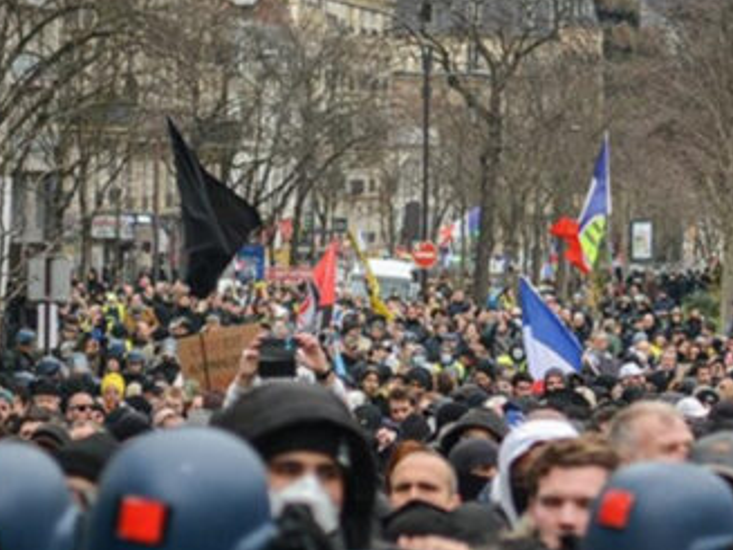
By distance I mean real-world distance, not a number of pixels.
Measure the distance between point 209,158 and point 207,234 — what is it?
42262 millimetres

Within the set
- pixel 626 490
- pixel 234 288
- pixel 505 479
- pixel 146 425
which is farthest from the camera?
pixel 234 288

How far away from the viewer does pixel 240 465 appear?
4018mm

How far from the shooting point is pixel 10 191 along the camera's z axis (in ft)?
118

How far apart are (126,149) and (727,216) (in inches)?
659

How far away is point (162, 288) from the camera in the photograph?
51.6m

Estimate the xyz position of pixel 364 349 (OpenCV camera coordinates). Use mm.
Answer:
(-25, 835, 32469)

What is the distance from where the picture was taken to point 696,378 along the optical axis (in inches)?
1135

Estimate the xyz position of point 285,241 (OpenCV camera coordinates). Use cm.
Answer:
(-223, -93, 7958)

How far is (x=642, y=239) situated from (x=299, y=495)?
69.1m

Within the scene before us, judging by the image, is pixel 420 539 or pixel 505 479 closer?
pixel 420 539

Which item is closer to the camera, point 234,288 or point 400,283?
point 234,288

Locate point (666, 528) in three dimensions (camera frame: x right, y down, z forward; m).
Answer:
(0.51, 0.43, 4.83)

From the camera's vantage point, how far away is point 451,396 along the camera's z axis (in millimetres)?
21737

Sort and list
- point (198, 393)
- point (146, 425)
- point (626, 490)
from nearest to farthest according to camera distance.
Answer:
point (626, 490)
point (146, 425)
point (198, 393)

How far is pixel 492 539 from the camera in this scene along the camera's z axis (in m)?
6.91

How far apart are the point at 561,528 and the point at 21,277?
89.3 ft

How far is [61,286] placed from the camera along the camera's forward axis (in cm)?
2737

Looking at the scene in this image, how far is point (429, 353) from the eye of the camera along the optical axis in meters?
36.1

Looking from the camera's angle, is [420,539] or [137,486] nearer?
[137,486]

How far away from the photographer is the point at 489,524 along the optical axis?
25.8 ft

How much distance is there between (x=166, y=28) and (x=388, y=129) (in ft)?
96.0

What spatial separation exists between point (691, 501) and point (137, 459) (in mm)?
1219
